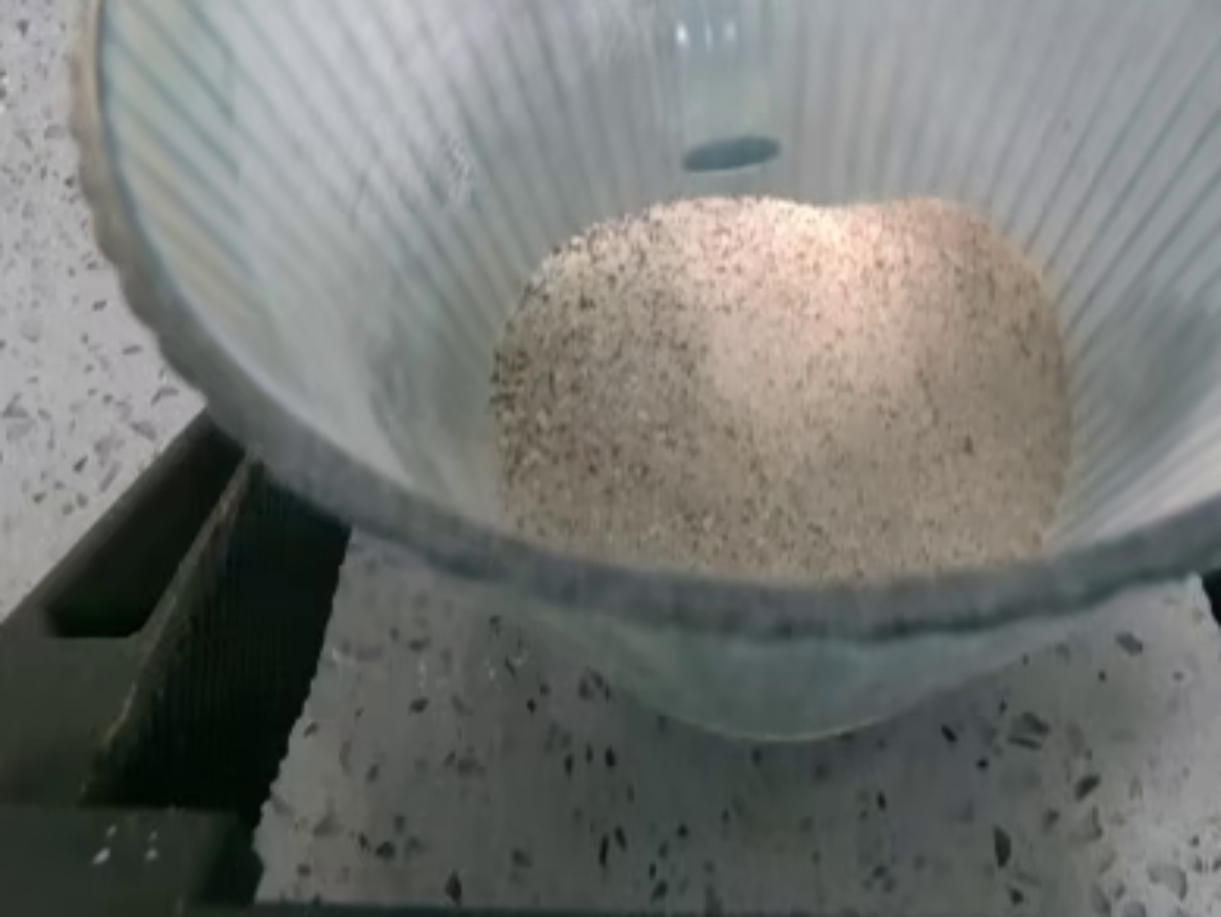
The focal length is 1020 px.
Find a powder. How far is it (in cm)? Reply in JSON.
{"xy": [786, 378], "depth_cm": 16.0}
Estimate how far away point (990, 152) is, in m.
0.151
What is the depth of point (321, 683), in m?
0.147
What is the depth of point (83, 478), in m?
0.165
